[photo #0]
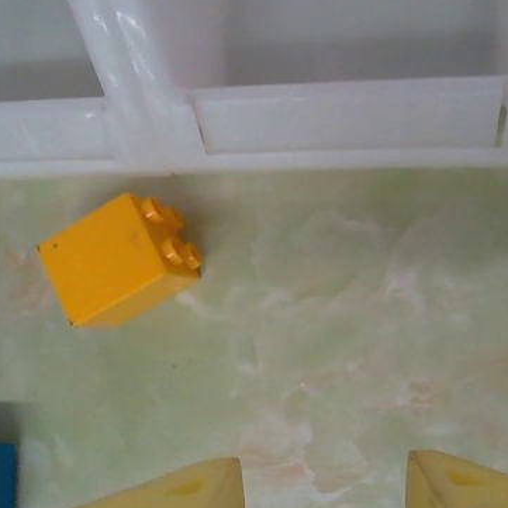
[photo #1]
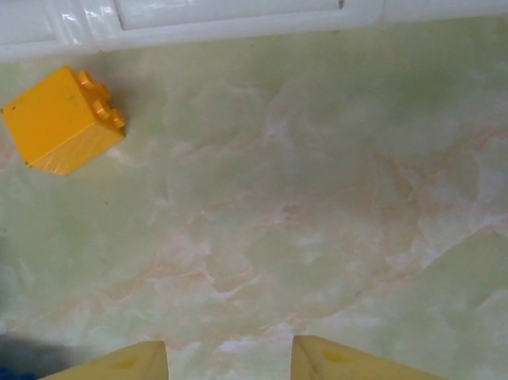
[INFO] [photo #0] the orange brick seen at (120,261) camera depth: 18.1 cm.
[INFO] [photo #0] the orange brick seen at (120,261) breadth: 5.0 cm.
